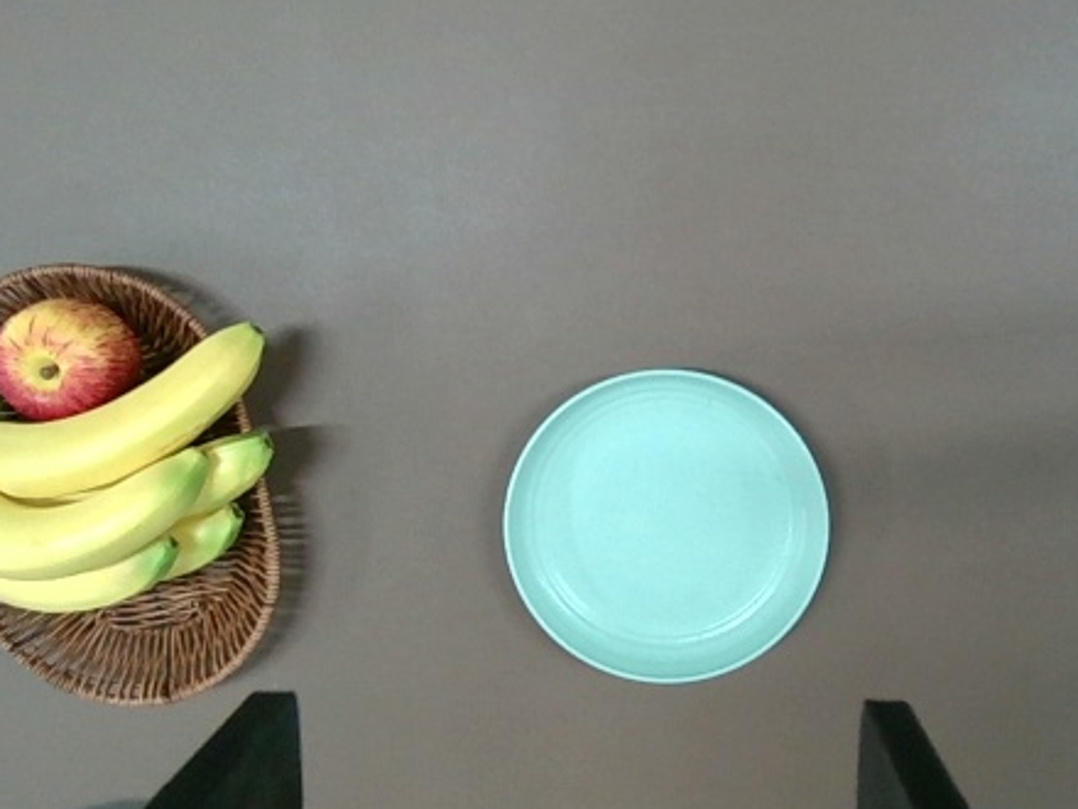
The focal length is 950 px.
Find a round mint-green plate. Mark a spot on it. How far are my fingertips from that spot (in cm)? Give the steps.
Where the fingertips would meet: pixel (582, 754), depth ≈ 16.4 cm
Round mint-green plate: pixel (665, 506), depth ≈ 60.0 cm
Ahead = object depth - fingertip depth = 60.0 - 16.4 = 43.6 cm
Right of the fingertips ≈ 2.5 cm
Down from the fingertips ≈ 0.8 cm
Distance = √(ahead² + right² + down²) = √(43.6² + 2.5² + 0.8²) = 43.7 cm
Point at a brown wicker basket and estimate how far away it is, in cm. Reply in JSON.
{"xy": [175, 641], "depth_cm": 61.6}
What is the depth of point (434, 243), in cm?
58.3
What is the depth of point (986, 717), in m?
0.62
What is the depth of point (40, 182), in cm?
58.4
